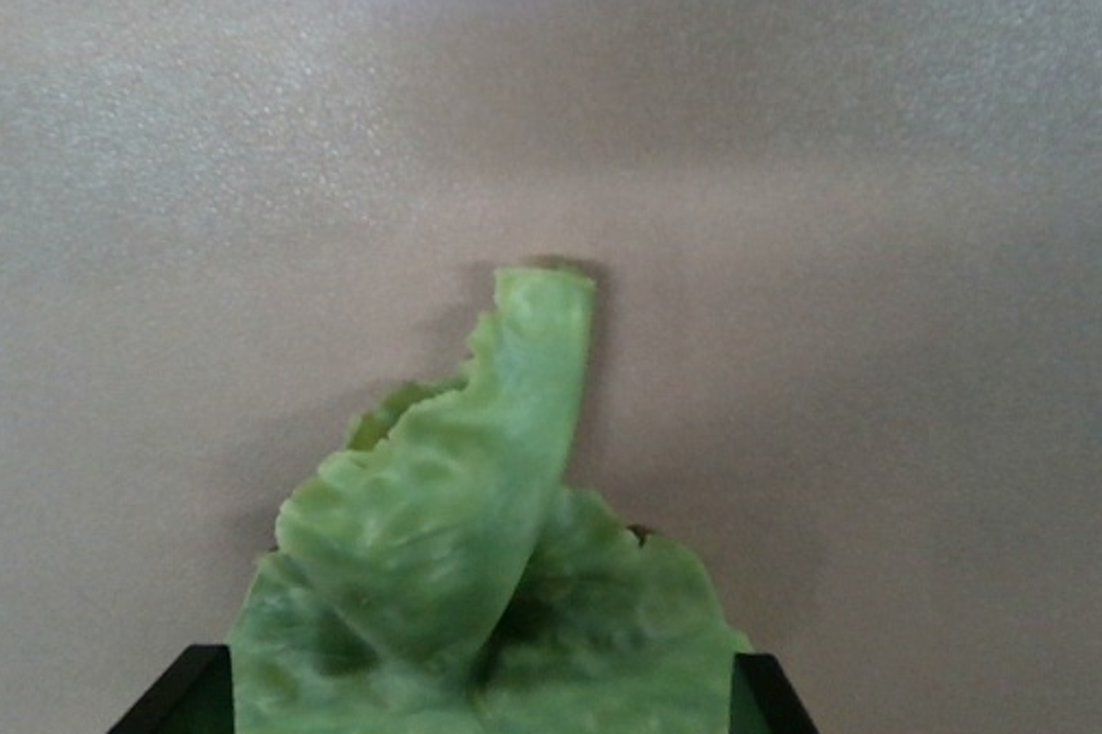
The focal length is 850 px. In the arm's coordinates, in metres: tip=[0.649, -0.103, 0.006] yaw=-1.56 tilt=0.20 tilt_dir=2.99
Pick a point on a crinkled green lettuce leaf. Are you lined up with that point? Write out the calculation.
Crinkled green lettuce leaf: at (482, 676)
Going straight down, the gripper lands at: (482, 694)
Offset right in the image ≈ 0.000 m
Offset up in the image ≈ 0.008 m
Image right, in the arm's axes = (cos(yaw), sin(yaw)) = (cos(-1.56), sin(-1.56)) = (0.011, -1.000)
Image up, in the arm's axes = (-sin(yaw), cos(yaw)) = (1.000, 0.011)
Move = offset right × image right + offset up × image up = 0.000 × (0.011, -1.000) + 0.008 × (1.000, 0.011) = (0.008, 0.000) m
Goal = tip + move = (0.649, -0.103) + (0.008, 0.000) = (0.657, -0.103) m
Distance to move = √(0.008² + 0.000²) = 0.008 m
Lined up (within 0.02 m)? 0.008 < 0.02, so yes
